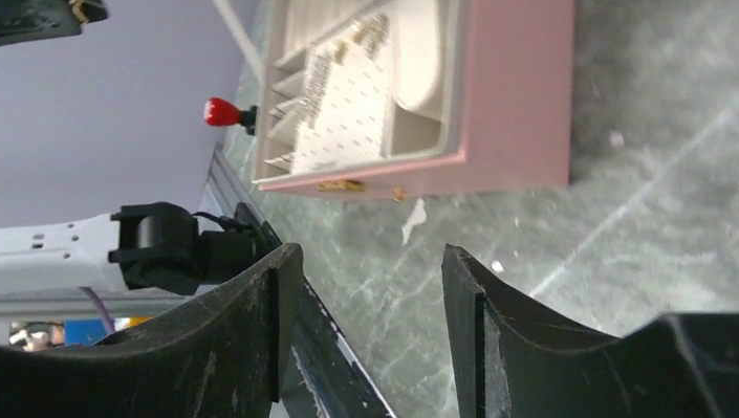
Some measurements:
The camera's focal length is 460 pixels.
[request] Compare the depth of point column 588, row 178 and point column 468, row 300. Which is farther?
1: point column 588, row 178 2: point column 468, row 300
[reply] 1
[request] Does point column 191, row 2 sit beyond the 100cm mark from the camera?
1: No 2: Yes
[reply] 1
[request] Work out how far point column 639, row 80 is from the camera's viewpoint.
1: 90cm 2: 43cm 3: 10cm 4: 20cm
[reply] 4
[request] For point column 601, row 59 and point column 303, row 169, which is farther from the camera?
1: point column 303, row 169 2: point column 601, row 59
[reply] 1
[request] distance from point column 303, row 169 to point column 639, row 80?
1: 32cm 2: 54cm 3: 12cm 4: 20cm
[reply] 4
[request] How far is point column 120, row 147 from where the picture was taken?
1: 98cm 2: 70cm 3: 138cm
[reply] 2
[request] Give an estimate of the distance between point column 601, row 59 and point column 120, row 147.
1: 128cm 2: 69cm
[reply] 2
